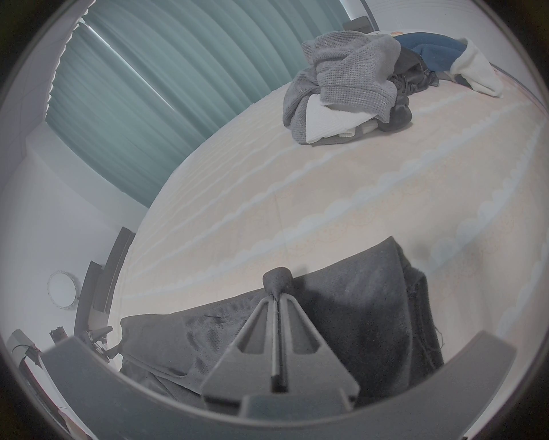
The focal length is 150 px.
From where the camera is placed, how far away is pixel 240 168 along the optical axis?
299 millimetres

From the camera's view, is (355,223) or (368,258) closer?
(368,258)

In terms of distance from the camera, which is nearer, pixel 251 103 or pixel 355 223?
pixel 355 223

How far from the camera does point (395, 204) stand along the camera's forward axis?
0.338 feet

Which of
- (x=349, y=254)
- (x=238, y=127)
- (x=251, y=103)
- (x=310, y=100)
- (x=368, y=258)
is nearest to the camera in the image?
(x=368, y=258)

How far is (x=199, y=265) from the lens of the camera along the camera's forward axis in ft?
0.67

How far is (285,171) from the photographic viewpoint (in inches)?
8.13

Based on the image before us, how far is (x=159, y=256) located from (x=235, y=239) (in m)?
0.29

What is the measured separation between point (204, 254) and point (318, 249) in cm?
17.1

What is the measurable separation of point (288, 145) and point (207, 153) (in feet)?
1.83

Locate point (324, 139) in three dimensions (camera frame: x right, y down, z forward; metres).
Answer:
(0.070, -0.112, 0.186)

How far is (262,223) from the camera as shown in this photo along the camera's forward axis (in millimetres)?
176

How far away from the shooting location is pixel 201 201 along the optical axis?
0.33 meters

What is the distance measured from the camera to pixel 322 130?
17.1cm

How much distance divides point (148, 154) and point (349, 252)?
2.02 metres

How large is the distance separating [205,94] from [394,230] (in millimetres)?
1455

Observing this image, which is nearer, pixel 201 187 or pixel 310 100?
pixel 310 100

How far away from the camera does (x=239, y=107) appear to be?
1.03 meters

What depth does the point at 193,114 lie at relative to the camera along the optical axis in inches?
40.49

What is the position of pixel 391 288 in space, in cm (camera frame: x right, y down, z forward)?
(6.9, 4.0, 6.8)

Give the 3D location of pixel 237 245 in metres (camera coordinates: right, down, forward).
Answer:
(-0.047, 0.032, 0.180)

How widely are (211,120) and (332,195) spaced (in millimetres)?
1415

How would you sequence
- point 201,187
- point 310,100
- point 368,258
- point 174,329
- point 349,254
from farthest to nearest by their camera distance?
point 201,187
point 310,100
point 174,329
point 349,254
point 368,258
